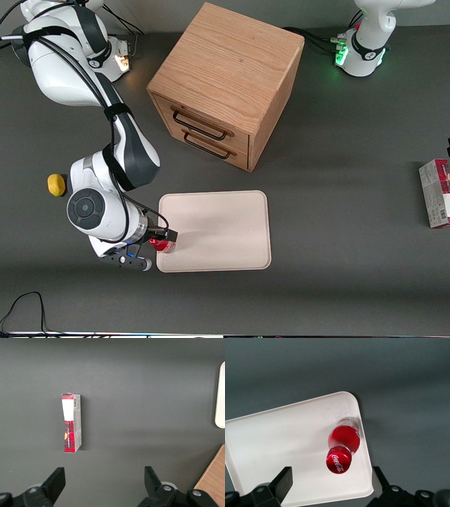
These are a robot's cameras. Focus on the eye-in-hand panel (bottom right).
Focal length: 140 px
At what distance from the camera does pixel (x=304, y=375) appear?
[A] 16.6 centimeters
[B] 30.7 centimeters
B
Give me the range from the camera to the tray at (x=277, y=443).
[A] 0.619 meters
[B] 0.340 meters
B
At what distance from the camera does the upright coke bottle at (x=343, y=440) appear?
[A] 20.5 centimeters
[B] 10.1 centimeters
A
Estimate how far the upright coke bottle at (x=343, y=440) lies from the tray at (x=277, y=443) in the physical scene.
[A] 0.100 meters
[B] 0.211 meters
B
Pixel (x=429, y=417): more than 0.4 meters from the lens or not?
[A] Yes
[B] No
B
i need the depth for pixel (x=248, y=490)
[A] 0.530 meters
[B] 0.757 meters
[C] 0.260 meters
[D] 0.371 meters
D
